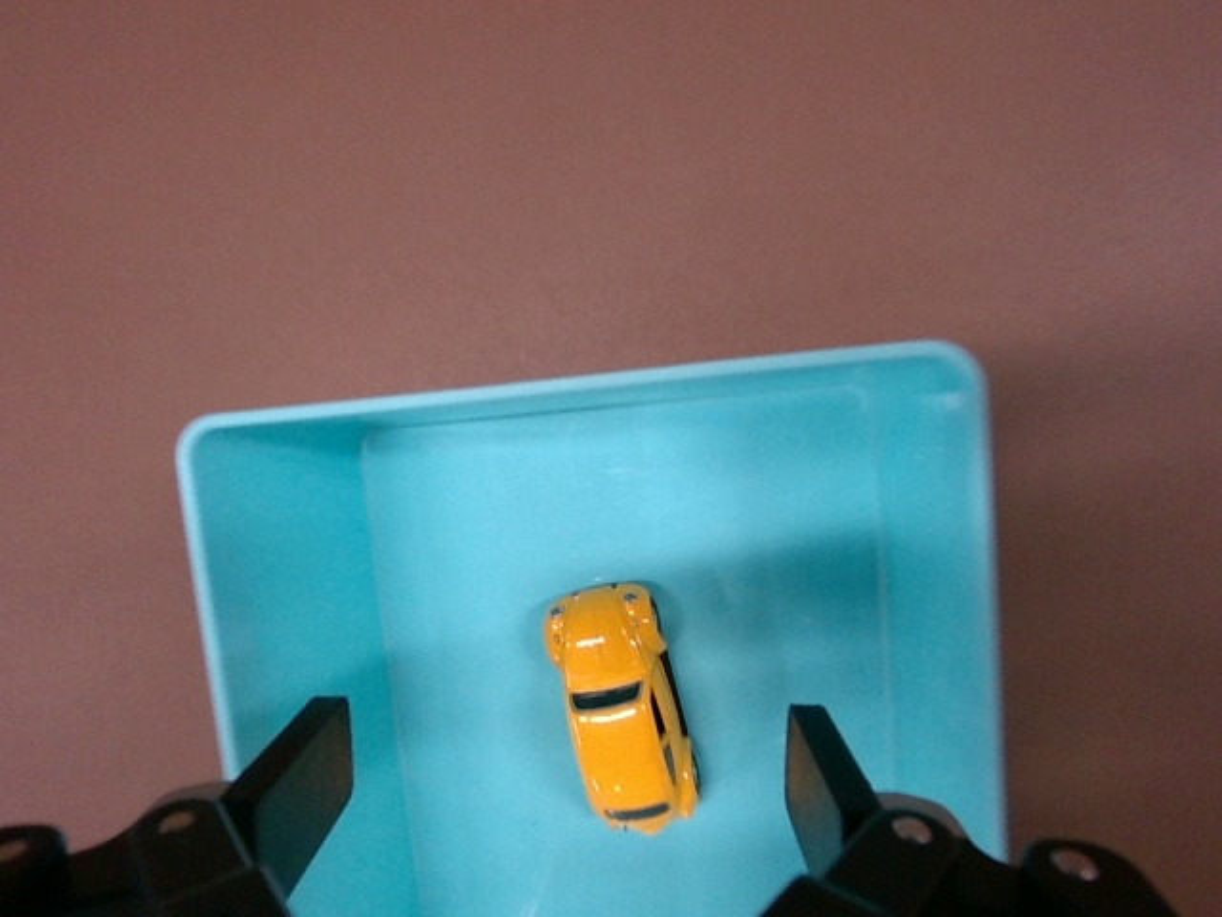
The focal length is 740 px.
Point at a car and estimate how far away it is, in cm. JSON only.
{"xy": [604, 640], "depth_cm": 29.6}
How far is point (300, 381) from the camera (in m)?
0.33
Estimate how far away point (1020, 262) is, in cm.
28.7
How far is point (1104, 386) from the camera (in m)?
0.29
